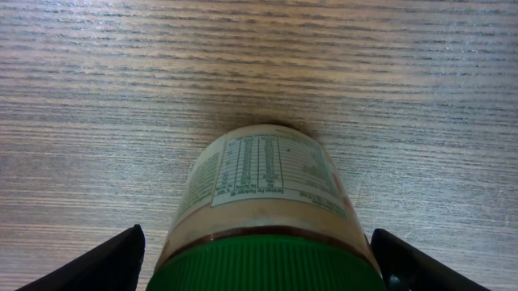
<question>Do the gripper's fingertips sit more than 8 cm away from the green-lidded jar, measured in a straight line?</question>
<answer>No.</answer>
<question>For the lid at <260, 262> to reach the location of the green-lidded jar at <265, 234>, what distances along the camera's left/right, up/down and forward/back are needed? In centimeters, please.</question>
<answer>Right by 0.1 cm, up by 0.4 cm, forward by 0.5 cm.</answer>
